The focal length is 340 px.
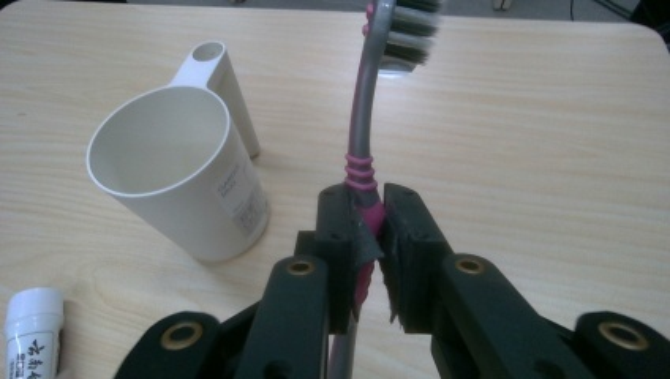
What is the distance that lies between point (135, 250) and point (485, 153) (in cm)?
27.7

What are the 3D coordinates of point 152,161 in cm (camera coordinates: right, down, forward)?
(-11.5, -1.8, 21.6)

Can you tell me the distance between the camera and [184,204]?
0.17 metres

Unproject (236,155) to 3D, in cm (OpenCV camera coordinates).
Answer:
(-5.2, -1.8, 18.3)

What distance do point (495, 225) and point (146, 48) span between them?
0.41m

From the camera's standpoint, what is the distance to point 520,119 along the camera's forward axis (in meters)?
0.28

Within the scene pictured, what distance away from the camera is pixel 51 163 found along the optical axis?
31.1 centimetres

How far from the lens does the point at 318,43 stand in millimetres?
369

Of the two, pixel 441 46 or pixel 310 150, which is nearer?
pixel 310 150

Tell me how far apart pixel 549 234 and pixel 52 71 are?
1.693 feet

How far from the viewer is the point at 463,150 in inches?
10.75

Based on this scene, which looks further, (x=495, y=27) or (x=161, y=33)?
(x=161, y=33)

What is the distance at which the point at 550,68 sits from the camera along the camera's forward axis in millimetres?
315

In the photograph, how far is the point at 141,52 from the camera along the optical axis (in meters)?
0.39

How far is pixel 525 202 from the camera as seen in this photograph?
0.24 metres

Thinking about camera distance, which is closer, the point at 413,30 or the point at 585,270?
the point at 413,30

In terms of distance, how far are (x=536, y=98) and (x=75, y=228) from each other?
0.40m

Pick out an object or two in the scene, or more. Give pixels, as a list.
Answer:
- empty white cup (177, 182)
